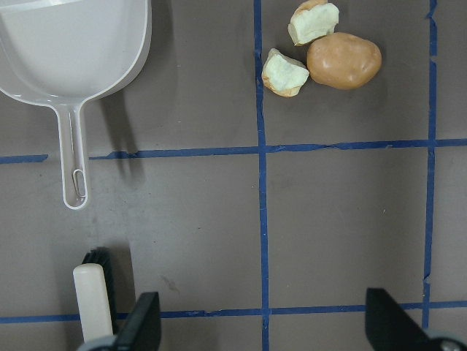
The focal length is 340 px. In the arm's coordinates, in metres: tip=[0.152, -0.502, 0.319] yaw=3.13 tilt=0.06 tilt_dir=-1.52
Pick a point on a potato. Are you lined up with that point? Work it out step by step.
Potato: at (343, 60)
Going straight down, the gripper lands at: (245, 205)
Offset right in the picture ≈ 0.126 m
Offset up in the picture ≈ 0.185 m
Picture right, in the arm's axes = (cos(yaw), sin(yaw)) = (cos(3.13), sin(3.13)) = (-1.000, 0.012)
Picture up, in the arm's axes = (-sin(yaw), cos(yaw)) = (-0.012, -1.000)
Move = offset right × picture right + offset up × picture up = 0.126 × (-1.000, 0.012) + 0.185 × (-0.012, -1.000) = (-0.128, -0.183) m
Target = tip + move = (0.152, -0.502) + (-0.128, -0.183) = (0.024, -0.685) m
Length of the move = √((-0.128)² + (-0.183)²) = 0.223 m
Lined up (within 0.02 m)? 0.223 ≥ 0.02, so no
